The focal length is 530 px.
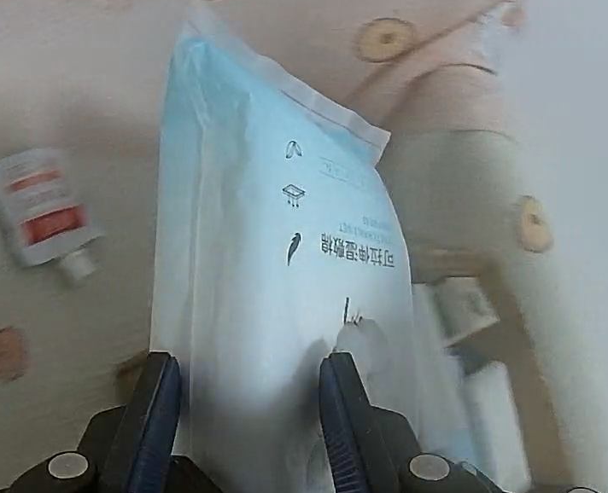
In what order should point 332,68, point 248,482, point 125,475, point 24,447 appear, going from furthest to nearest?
point 332,68
point 24,447
point 248,482
point 125,475

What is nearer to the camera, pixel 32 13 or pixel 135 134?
pixel 32 13

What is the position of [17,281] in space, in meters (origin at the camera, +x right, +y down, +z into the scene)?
(-0.186, 0.024, 0.308)

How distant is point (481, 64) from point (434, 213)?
0.580 feet

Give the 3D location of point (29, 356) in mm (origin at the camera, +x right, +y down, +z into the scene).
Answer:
(-173, 72, 297)

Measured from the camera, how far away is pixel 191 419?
11.6cm

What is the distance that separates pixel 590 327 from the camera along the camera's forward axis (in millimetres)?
481

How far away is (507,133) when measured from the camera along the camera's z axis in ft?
1.786

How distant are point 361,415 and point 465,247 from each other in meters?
0.414

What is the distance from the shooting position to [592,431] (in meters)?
0.423

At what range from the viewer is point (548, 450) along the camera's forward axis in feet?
1.372

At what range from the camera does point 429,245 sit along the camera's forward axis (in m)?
0.504

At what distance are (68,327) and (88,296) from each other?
30mm

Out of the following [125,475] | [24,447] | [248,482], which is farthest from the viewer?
[24,447]

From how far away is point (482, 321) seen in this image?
18.29 inches

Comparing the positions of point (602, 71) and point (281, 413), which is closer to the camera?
point (281, 413)

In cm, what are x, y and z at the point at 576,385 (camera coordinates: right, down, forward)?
(25.7, 13.1, 43.6)

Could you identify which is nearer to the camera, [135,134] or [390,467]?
[390,467]

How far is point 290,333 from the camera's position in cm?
12.4

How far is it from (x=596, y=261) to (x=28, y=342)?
21.23 inches

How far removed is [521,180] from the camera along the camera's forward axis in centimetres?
52.7

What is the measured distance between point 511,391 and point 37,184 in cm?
43.0
